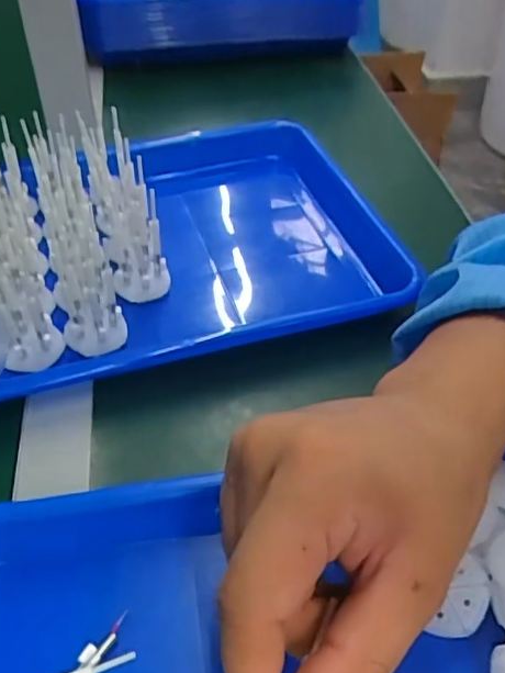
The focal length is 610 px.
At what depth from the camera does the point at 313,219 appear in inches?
19.55

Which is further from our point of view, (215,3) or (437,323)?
(215,3)

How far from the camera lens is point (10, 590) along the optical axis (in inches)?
10.69

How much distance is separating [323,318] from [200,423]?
0.10 m

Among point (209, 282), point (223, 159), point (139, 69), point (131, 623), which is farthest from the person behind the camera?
point (139, 69)

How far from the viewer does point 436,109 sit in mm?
1253

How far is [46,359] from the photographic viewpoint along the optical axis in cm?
37.4

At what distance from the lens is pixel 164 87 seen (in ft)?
2.59

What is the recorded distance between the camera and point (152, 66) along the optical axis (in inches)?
29.32

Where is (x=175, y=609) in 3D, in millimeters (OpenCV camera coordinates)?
(-35, 125, 275)

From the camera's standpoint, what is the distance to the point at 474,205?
1.78 metres

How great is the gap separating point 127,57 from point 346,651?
69.8 centimetres

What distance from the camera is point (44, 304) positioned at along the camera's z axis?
16.02 inches

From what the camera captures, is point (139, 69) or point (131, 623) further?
point (139, 69)

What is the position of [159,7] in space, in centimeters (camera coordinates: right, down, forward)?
(-9.8, -34.4, 65.8)

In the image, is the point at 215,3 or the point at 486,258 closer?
the point at 486,258

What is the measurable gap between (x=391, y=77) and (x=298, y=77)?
823mm

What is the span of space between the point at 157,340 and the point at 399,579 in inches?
9.82

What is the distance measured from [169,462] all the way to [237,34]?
1.804 feet

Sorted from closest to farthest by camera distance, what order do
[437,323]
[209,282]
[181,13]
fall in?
[437,323], [209,282], [181,13]

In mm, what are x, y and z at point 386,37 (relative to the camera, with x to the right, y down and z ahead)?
(448, -994, 2103)

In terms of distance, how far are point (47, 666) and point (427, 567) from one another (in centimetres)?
17.4

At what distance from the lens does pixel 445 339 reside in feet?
0.94
